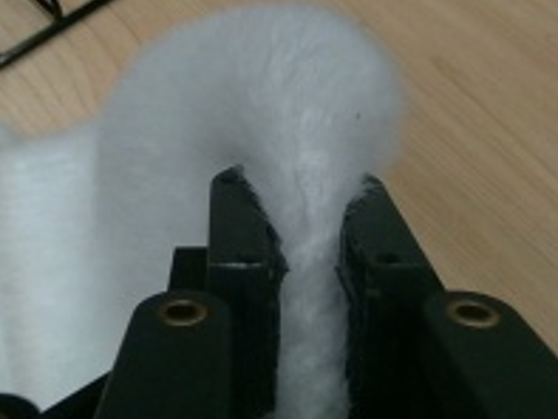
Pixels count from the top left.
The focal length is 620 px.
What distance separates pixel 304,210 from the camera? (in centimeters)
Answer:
Depth: 9.7 centimeters.
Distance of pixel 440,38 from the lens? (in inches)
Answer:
That's 11.3 inches.
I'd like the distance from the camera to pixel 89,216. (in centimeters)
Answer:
Estimated at 22.4 centimeters.
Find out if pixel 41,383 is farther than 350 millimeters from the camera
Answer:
No
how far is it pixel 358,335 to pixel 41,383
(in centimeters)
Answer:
15.0 centimeters or so.
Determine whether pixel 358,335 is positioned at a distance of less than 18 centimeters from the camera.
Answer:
Yes
